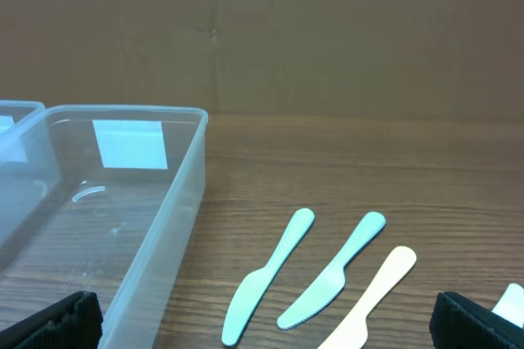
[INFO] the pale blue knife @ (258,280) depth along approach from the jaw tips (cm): 17.6
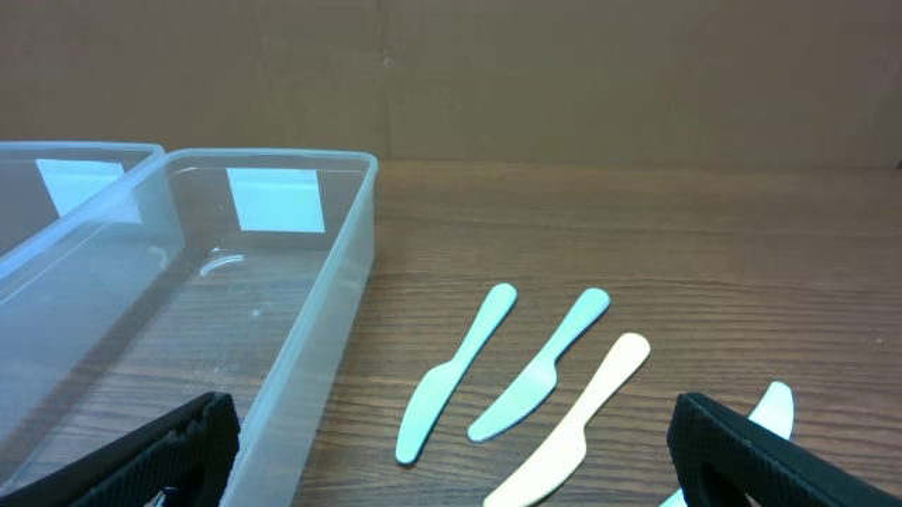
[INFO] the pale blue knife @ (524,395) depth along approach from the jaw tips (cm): 16.3
